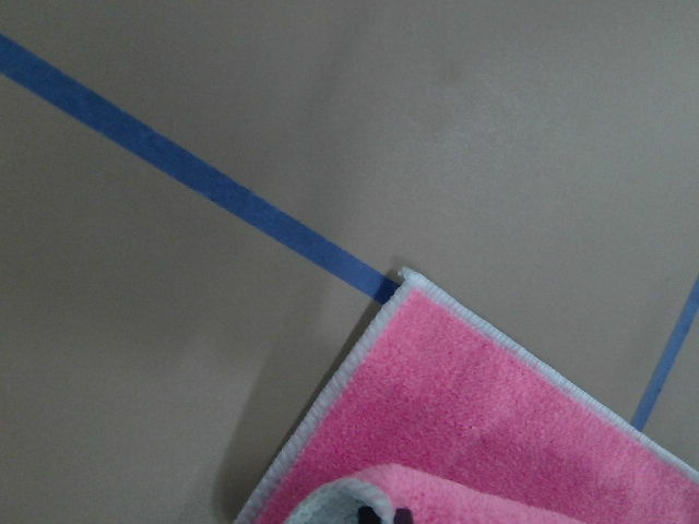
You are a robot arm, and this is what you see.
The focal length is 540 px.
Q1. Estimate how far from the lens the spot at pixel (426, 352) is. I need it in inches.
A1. 9.0 inches

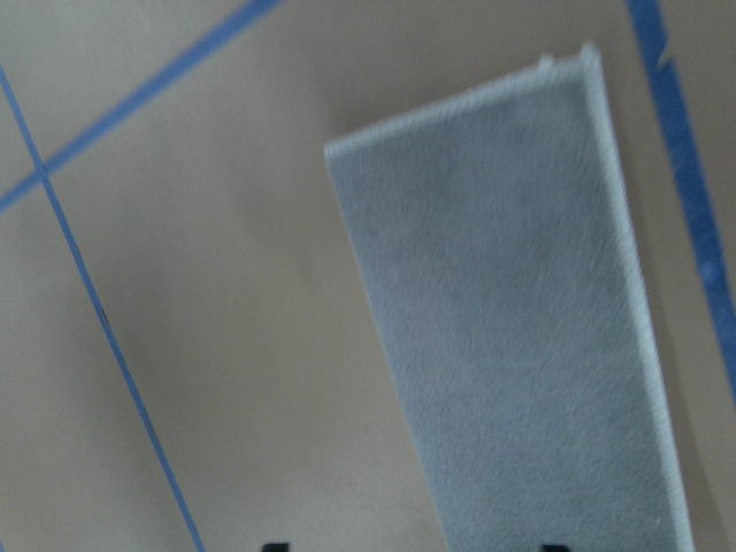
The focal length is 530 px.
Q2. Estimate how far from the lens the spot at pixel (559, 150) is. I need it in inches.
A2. 8.6 inches

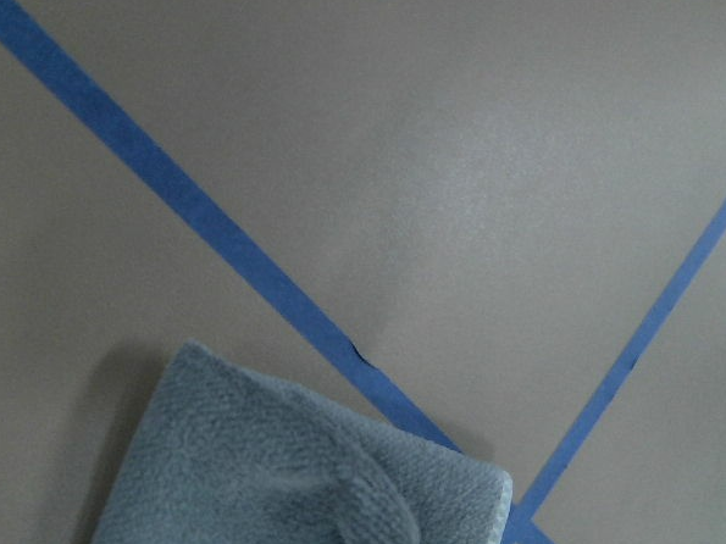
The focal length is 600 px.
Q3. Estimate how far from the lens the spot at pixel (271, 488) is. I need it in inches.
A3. 7.3 inches

